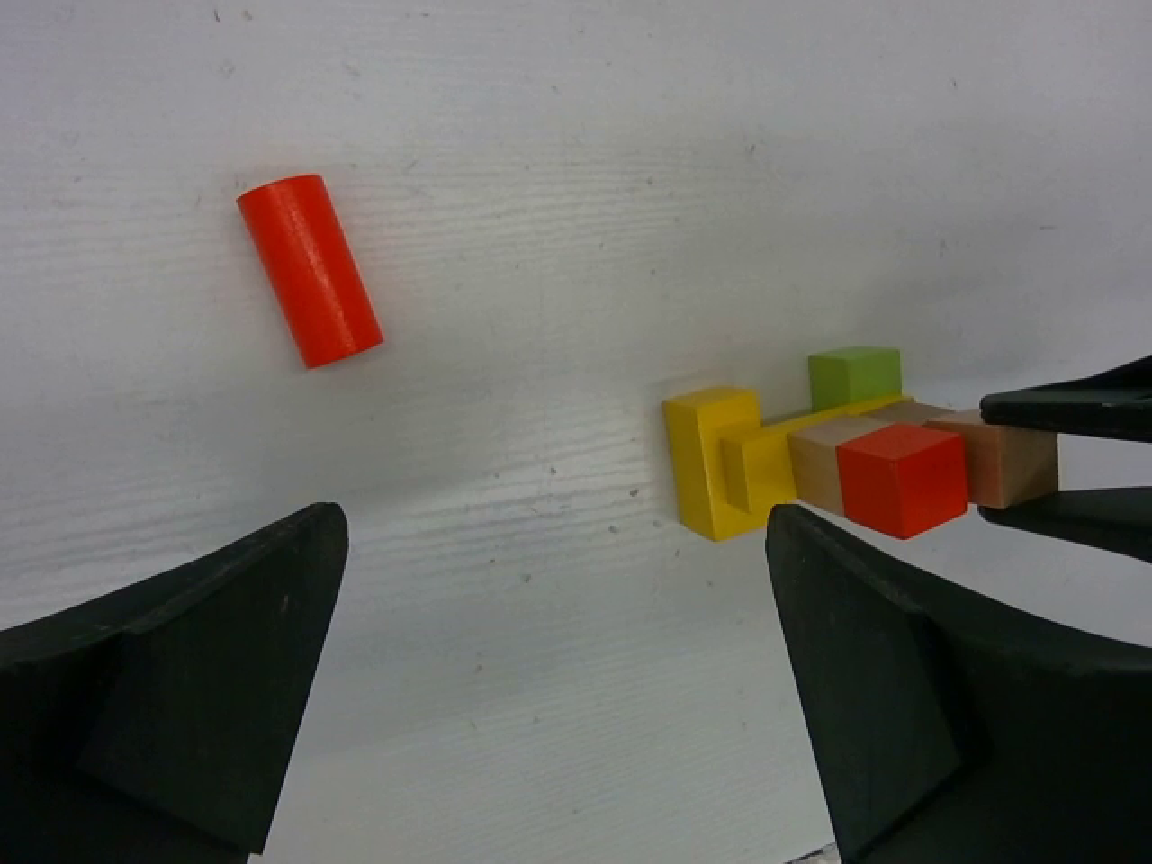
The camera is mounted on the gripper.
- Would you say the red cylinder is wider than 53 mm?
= No.
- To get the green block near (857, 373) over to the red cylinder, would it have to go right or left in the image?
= left
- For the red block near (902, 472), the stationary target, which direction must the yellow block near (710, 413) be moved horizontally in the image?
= right
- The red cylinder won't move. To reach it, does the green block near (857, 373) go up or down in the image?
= up
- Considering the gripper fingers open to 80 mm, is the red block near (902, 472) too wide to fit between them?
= No.
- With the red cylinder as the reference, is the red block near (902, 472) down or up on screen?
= down
